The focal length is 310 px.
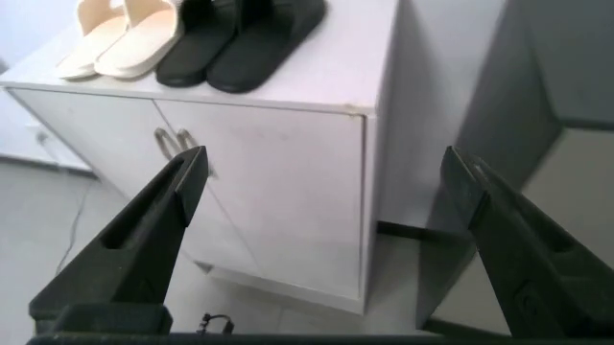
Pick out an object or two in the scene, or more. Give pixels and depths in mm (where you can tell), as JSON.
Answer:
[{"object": "handles", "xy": [183, 135], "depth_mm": 493}, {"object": "black slippers", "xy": [240, 29]}]

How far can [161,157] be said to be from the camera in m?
0.581

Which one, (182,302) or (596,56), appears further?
(182,302)

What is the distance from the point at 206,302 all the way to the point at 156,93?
802 millimetres

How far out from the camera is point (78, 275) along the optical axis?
0.068 meters

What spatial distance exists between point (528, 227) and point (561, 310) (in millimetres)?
23

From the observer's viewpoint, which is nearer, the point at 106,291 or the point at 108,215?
the point at 106,291

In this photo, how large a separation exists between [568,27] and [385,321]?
33.56 inches

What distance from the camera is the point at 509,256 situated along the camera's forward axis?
87mm

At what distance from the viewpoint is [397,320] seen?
93.6 cm

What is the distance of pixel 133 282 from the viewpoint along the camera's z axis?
0.071 m

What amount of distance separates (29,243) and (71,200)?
0.660ft

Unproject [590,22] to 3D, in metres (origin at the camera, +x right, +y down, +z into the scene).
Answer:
(0.324, -0.169, 0.354)

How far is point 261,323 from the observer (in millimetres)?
965

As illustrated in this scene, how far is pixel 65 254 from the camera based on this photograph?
1129mm

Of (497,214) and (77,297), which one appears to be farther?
(497,214)

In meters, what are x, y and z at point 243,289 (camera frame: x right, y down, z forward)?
(-0.201, 0.385, 1.016)

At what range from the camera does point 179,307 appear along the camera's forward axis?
101.2 cm
